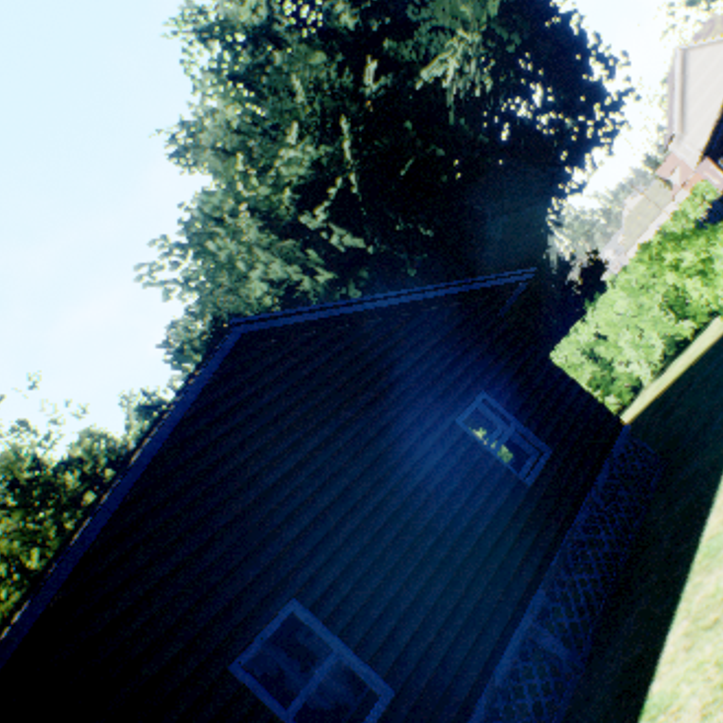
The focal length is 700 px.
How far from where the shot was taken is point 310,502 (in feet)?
31.1

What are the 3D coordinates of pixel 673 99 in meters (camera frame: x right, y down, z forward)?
(25.90, -21.91, 53.62)

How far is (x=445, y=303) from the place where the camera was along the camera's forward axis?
13.1m

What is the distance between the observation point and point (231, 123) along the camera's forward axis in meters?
39.9

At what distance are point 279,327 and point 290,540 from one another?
3.09 m

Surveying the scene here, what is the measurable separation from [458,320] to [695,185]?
208 feet

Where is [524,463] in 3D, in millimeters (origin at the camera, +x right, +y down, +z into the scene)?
(3517, 2153, 14728)

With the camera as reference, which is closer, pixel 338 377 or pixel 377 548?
pixel 377 548

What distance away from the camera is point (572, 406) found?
12.8 meters

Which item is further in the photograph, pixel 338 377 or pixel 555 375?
pixel 555 375

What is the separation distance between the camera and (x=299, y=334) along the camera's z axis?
11.3m

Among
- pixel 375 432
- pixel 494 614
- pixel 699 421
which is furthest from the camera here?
pixel 699 421

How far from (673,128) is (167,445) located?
56713 mm

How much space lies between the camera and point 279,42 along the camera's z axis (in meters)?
35.6

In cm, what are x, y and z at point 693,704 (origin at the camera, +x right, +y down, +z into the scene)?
(311, 321, 631)

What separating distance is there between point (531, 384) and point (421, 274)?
1992 cm

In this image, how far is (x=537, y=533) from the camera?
1053 centimetres

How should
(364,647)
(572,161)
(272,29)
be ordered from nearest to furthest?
(364,647) → (572,161) → (272,29)

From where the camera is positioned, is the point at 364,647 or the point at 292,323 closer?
the point at 364,647

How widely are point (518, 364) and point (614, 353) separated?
8.84m

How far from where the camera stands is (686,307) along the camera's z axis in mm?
18562

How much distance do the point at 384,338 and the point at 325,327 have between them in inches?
42.1

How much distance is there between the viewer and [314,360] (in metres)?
11.1
